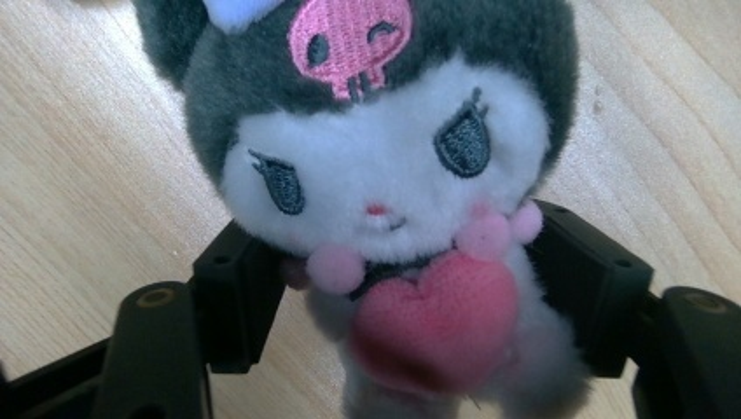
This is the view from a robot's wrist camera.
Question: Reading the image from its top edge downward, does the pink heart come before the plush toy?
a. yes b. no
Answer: b. no

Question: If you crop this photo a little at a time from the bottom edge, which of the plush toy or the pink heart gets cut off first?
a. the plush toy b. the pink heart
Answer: b. the pink heart

